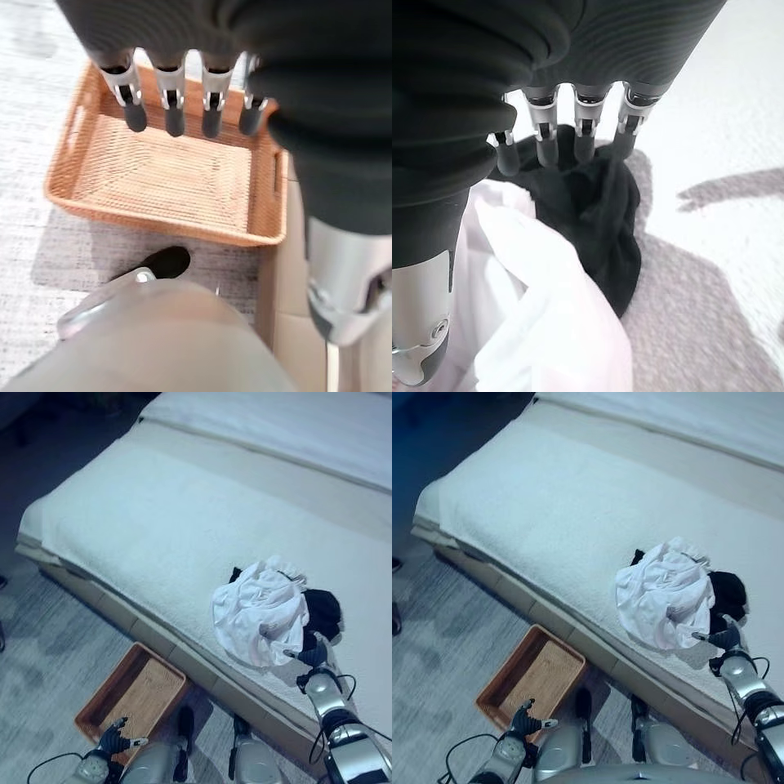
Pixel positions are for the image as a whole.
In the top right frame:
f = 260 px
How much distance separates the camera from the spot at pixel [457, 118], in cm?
5.2 cm.
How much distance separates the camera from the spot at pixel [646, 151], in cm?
27.3 cm.
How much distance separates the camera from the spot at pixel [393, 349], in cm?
7.2 cm.
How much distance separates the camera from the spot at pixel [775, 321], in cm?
19.2 cm.
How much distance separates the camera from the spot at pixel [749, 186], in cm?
24.3 cm.
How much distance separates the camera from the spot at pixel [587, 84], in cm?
9.8 cm.
